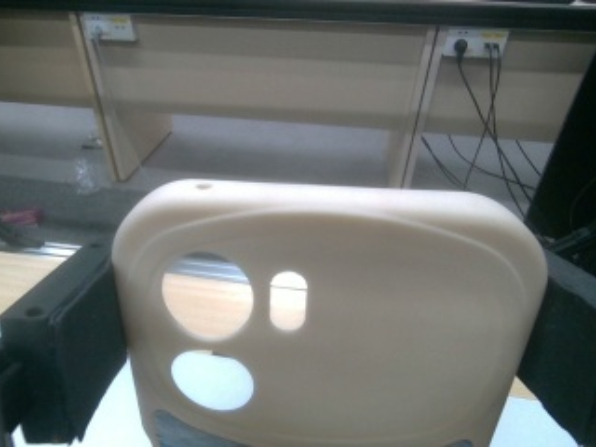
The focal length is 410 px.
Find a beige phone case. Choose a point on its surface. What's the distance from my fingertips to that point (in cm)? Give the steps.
Where the fingertips would meet: at (302, 247), depth ≈ 11.2 cm
Beige phone case: at (332, 315), depth ≈ 7.7 cm
Forward = object depth − fingertip depth = 7.7 − 11.2 = -3.5 cm
Right of the fingertips ≈ 0.3 cm
Down from the fingertips ≈ 1.1 cm
Distance = √(forward² + right² + down²) = √((-3.5)² + 0.3² + 1.1²) = 3.7 cm
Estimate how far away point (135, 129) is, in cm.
177.8
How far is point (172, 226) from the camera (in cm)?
7.5
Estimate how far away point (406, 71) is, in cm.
131.9
